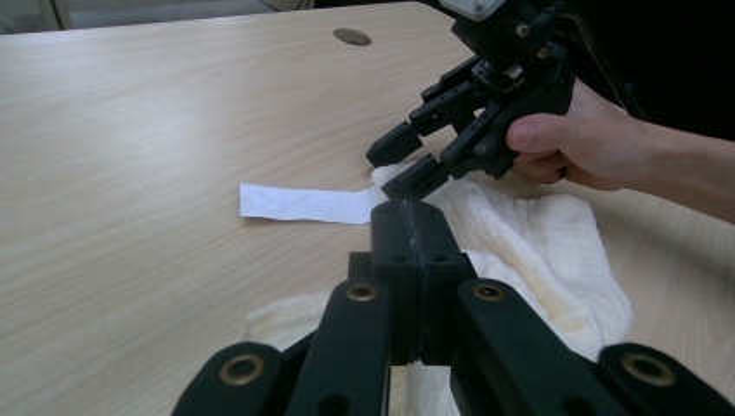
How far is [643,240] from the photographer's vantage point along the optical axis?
0.313 m

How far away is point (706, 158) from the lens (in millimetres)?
246

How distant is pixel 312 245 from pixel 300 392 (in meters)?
0.180

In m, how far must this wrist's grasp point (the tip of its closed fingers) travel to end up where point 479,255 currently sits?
0.144

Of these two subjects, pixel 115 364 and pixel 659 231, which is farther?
pixel 659 231

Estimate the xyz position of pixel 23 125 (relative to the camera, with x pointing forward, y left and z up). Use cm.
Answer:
(23.9, 22.0, 5.3)

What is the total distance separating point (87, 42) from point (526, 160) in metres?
0.374

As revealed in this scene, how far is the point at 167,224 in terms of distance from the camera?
213mm

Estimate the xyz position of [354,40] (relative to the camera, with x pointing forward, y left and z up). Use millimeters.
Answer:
(456, 16, 204)

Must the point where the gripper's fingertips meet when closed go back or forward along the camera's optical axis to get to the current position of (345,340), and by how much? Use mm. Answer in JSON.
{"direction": "back", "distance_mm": 54}

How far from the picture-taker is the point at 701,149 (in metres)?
0.245

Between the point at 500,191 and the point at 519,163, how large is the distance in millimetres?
33

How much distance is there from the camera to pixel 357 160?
11.64 inches

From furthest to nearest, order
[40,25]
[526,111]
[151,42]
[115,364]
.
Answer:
[40,25] → [151,42] → [526,111] → [115,364]

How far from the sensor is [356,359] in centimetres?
5.5

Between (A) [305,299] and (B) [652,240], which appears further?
(B) [652,240]

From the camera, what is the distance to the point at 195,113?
0.946ft

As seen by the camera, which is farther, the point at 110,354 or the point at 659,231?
the point at 659,231

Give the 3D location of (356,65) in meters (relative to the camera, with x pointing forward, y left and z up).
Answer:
(0.411, 0.013, 0.157)

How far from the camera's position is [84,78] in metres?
0.286

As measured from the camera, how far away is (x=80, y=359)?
0.517ft

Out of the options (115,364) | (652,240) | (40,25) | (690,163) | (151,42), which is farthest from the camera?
(40,25)

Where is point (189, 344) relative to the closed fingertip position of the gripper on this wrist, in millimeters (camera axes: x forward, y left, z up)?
(59, 91, -55)

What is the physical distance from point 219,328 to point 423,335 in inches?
5.33

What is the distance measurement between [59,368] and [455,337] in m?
0.169

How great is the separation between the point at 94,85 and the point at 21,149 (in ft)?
0.266

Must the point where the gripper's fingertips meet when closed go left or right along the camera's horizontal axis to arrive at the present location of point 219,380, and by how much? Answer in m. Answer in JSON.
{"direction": "left", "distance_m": 0.031}
